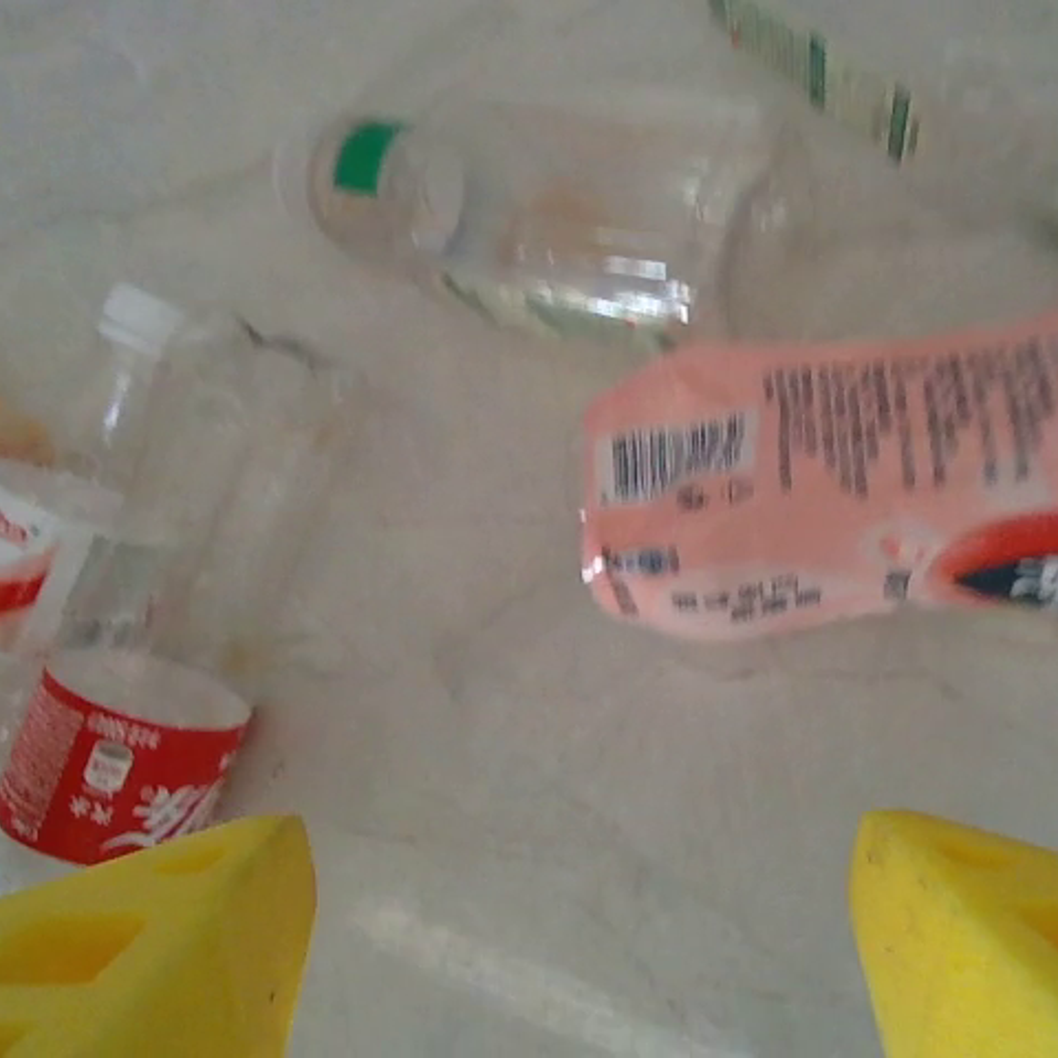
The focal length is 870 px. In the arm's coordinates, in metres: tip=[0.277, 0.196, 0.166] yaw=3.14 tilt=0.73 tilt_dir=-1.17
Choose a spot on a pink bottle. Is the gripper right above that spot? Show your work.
Pink bottle: at (929, 474)
Going straight down, the gripper lands at: (764, 767)
Offset right in the picture: about 0.044 m
Offset up in the picture: about 0.060 m
Picture right, in the arm's axes = (cos(yaw), sin(yaw)) = (cos(3.14), sin(3.14)) = (-1.000, 0.002)
Picture up, in the arm's axes = (-sin(yaw), cos(yaw)) = (-0.002, -1.000)
Move = offset right * picture right + offset up * picture up = 0.044 * (-1.000, 0.002) + 0.060 * (-0.002, -1.000) = (-0.044, -0.060) m
Target = tip + move = (0.277, 0.196) + (-0.044, -0.060) = (0.233, 0.136) m
Length of the move = sqrt((-0.044)^2 + (-0.060)^2) = 0.074 m
Lined up (within 0.02 m)? 0.074 >= 0.02, so no
